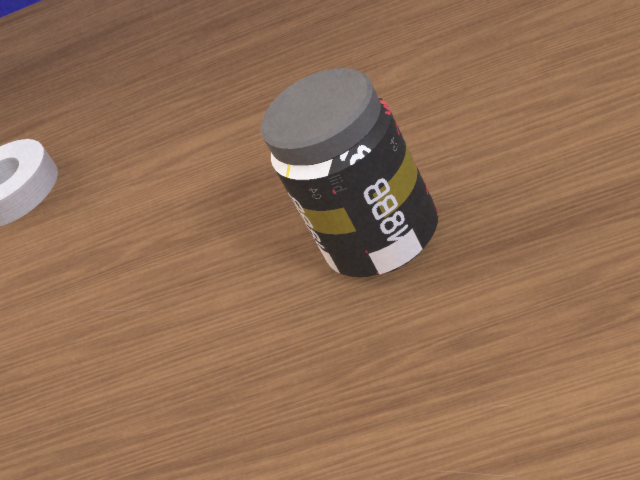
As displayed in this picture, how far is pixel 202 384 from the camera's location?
66.1cm

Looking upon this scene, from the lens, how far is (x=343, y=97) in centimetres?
62.2

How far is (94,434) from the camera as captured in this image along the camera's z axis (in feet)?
2.188

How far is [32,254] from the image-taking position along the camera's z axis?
0.819 m

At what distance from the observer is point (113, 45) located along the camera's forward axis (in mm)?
992

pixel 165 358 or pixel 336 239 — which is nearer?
pixel 336 239

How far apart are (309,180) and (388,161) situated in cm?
4.0

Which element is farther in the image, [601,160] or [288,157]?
[601,160]

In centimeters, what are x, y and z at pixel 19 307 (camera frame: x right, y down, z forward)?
(-18.5, 4.2, 78.1)

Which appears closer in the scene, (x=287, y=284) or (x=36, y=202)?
(x=287, y=284)

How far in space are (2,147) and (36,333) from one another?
199 millimetres

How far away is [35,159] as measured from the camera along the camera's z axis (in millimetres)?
869

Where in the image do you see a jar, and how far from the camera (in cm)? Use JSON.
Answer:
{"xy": [349, 172], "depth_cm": 61.5}

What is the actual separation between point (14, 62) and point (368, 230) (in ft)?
1.673

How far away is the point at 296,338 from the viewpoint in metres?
0.657

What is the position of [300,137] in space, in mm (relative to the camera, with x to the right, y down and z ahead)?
(-9, -49, 612)

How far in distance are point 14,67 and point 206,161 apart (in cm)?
29.7

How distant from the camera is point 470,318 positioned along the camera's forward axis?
2.021 feet
